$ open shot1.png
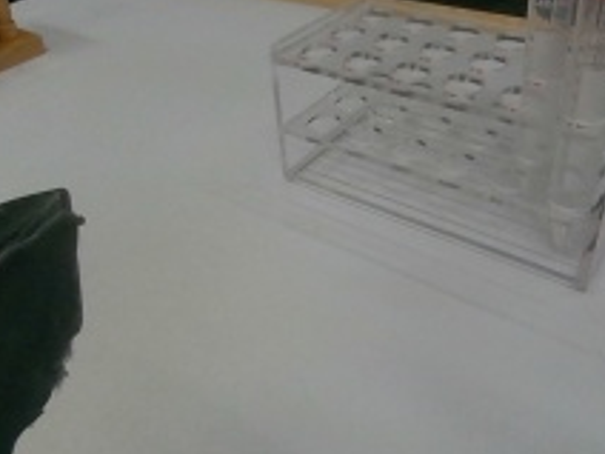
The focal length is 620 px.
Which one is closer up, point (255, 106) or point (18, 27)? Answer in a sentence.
It's point (255, 106).
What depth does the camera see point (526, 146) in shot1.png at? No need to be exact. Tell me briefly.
About 9 in.
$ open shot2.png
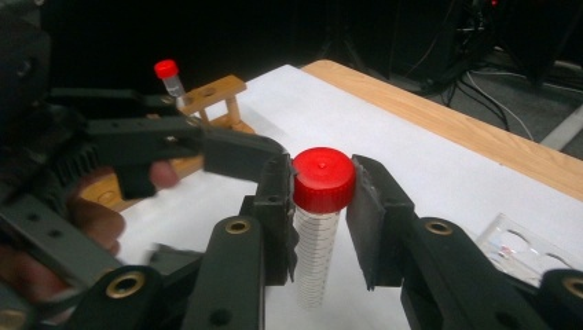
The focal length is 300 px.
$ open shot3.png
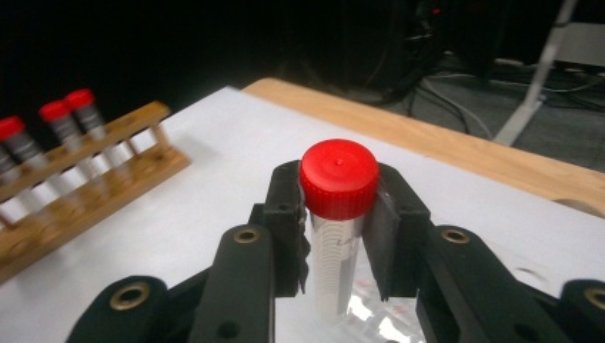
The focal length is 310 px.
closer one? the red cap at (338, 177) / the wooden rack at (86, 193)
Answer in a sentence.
The closer one is the red cap.
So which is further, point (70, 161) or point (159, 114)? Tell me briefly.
point (159, 114)
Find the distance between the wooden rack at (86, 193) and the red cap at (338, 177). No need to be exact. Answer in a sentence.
The distance is about 16 in.
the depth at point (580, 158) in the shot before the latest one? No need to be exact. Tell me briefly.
Maybe 46 in.
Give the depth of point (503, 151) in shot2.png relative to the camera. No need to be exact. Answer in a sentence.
It's about 15 in away.
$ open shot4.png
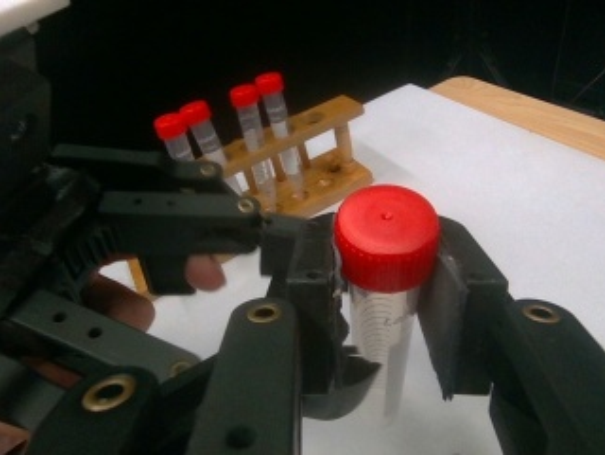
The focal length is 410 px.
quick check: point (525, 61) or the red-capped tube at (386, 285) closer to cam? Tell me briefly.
Going with the red-capped tube at (386, 285).
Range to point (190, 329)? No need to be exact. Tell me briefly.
13 in from the camera.
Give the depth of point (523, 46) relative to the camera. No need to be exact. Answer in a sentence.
Its depth is about 51 in.
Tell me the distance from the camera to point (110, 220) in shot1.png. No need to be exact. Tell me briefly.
Roughly 12 in from the viewpoint.
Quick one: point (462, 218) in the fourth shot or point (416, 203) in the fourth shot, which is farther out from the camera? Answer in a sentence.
The farther one is point (462, 218) in the fourth shot.
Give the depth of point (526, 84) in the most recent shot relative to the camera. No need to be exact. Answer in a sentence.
The depth is 54 in.
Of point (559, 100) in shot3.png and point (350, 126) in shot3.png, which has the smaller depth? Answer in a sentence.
Pretty sure it's point (350, 126) in shot3.png.
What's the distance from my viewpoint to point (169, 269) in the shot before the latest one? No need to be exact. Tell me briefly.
Roughly 12 in from the viewpoint.
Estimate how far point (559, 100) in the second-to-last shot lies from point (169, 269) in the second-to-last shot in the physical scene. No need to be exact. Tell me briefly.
About 73 in, straight-line.
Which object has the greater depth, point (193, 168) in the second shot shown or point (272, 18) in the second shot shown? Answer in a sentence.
It would be point (272, 18) in the second shot shown.
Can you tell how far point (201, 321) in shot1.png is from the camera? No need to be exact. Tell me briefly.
About 10 in.
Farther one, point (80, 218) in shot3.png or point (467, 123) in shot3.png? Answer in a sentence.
Point (467, 123) in shot3.png sits farther back.
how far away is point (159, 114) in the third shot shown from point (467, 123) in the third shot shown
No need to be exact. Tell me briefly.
Roughly 58 in in a straight line.
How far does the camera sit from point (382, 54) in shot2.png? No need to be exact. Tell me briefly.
Estimated at 57 in.
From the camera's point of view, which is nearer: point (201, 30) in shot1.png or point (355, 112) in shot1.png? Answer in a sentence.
Point (355, 112) in shot1.png is the nearer one.
